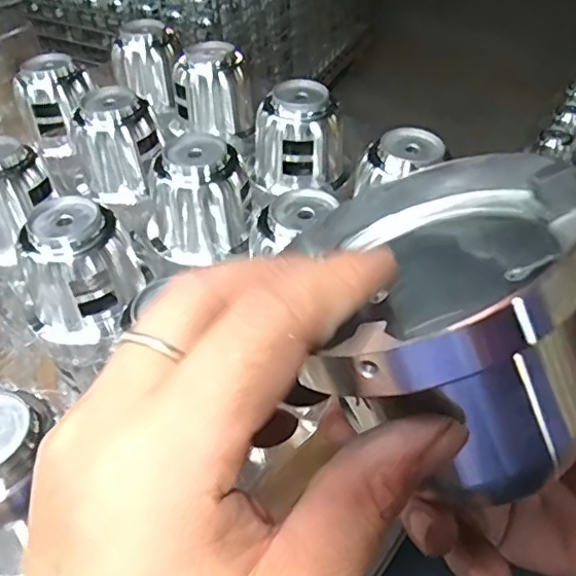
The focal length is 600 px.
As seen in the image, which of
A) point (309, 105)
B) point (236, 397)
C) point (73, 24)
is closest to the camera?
point (236, 397)

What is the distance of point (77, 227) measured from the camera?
379 millimetres

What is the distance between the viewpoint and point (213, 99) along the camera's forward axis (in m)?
0.554

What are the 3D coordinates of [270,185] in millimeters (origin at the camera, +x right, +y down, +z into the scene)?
(-15, -87, 510)

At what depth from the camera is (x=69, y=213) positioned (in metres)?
0.384

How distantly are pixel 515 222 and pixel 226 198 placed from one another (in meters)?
0.286

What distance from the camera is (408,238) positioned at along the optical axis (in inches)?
8.02

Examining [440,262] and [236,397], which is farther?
[440,262]

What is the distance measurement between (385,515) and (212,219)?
337 mm

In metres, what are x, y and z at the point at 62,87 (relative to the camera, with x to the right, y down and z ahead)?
(-0.207, -0.184, 0.552)

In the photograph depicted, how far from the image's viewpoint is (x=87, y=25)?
1.856 m

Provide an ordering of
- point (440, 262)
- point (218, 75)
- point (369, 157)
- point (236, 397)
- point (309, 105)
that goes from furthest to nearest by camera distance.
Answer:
point (218, 75), point (309, 105), point (369, 157), point (440, 262), point (236, 397)

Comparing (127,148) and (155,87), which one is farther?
(155,87)

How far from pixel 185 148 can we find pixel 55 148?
0.209 m

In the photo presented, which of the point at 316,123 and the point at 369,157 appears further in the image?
the point at 316,123

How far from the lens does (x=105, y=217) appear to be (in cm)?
39.4

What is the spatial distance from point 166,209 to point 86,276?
0.082m

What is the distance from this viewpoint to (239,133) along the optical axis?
57.2 centimetres

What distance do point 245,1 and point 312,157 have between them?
1.722 metres

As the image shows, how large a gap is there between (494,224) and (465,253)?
0.016 metres

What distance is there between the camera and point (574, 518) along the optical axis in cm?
20.5

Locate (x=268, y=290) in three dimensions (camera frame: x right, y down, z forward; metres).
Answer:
(-0.004, 0.001, 0.125)

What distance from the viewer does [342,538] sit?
0.408 ft
